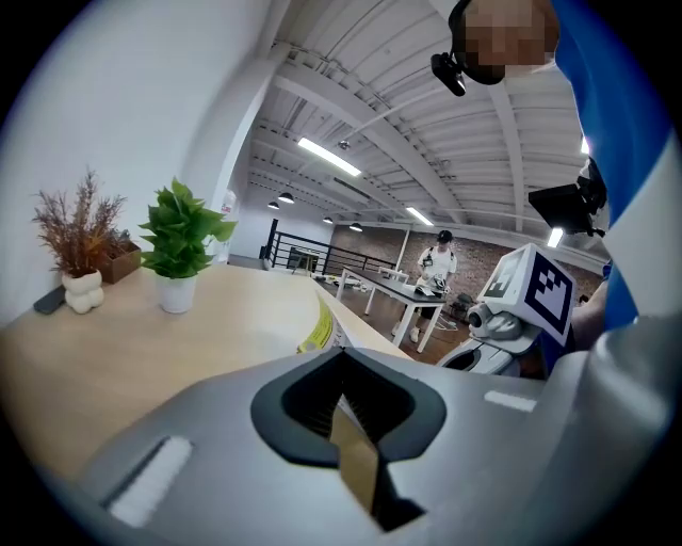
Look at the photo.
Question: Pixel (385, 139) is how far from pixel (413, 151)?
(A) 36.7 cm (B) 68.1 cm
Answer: (B) 68.1 cm

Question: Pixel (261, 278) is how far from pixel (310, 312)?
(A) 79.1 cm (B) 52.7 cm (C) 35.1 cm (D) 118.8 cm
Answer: (C) 35.1 cm

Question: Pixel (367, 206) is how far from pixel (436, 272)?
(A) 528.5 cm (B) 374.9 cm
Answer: (B) 374.9 cm

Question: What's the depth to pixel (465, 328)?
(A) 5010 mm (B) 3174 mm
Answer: (B) 3174 mm

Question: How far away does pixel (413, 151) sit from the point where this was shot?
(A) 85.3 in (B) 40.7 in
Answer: (A) 85.3 in

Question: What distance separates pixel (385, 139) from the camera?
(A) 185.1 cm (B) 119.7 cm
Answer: (A) 185.1 cm

